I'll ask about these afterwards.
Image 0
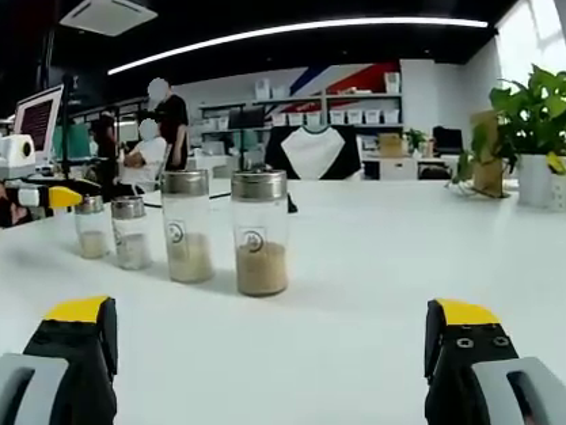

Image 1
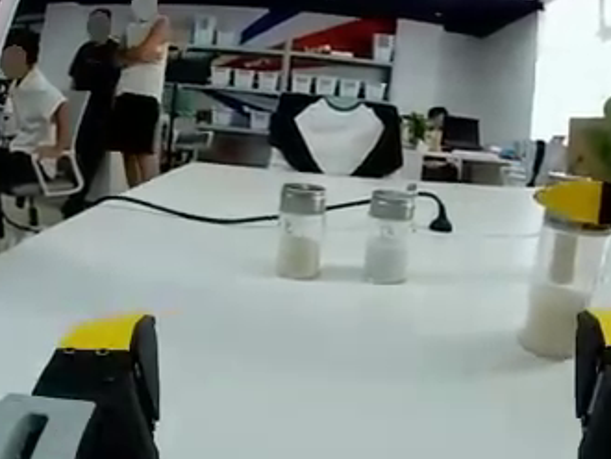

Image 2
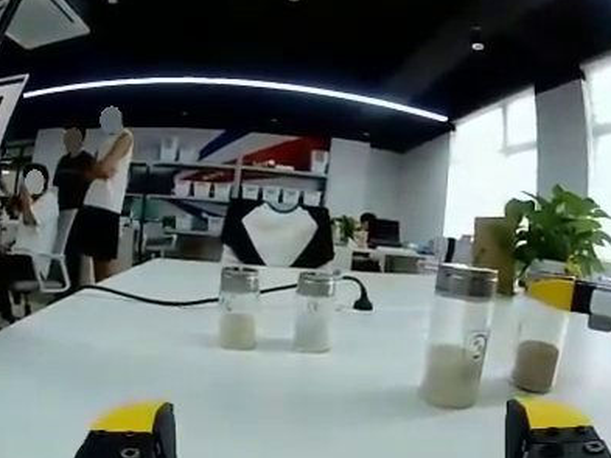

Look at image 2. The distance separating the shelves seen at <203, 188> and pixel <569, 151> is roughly 4.807 metres.
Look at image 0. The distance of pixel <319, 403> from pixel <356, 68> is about 5.171 metres.
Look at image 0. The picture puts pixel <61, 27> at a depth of 2.247 metres.
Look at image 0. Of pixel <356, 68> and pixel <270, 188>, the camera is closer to pixel <270, 188>.
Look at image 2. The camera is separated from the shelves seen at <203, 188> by 4.991 metres.
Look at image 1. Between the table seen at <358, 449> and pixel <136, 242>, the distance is 0.346 metres.
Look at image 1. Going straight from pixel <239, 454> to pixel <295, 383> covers 0.068 metres.
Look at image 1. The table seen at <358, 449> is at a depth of 0.173 metres.
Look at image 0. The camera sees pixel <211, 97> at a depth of 4.922 metres.
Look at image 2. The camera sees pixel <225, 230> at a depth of 1.317 metres.
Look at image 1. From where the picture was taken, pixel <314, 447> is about 0.174 metres away.
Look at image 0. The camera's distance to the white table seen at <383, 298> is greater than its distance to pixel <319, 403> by 0.121 metres.
